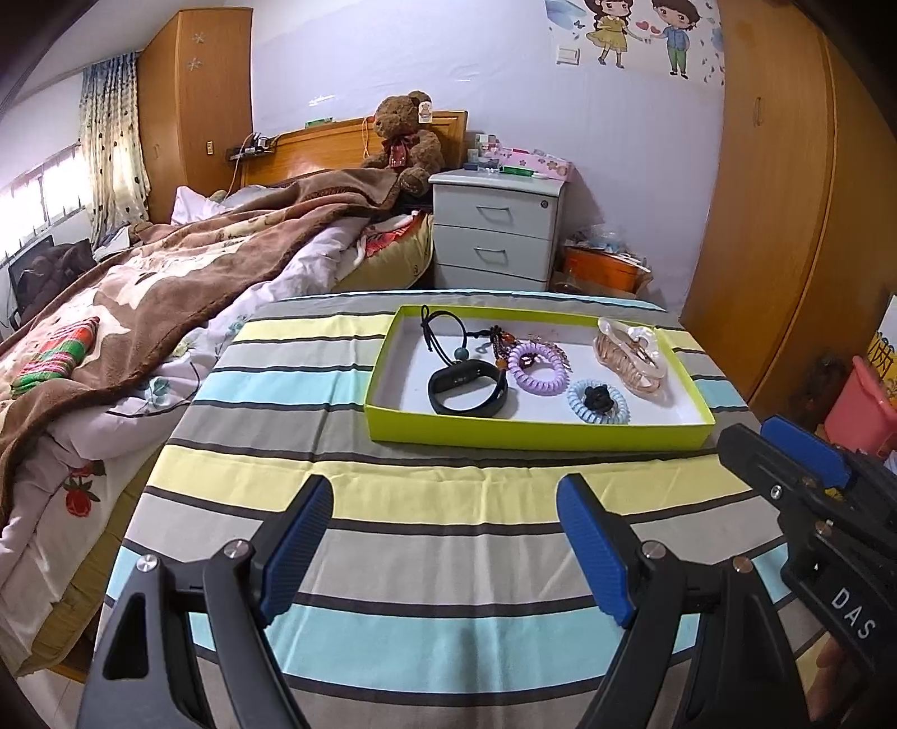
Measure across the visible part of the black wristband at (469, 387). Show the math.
Physical size ≈ 6.3 cm
Opposite edges: (428, 385), (507, 390)
Size in pixels = √((507 - 428)² + (390 - 385)²) = 79 px
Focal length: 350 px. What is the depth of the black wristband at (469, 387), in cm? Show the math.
Depth = focal length × physical size / size in pixels = 350 × 6.3 / 79 = 27.9 cm
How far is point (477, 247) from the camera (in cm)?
103.9
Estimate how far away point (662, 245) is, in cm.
114.9
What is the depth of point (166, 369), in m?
0.413
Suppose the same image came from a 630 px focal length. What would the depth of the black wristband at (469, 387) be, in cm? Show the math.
Depth = focal length × physical size / size in pixels = 630 × 6.3 / 79 = 50.2 cm
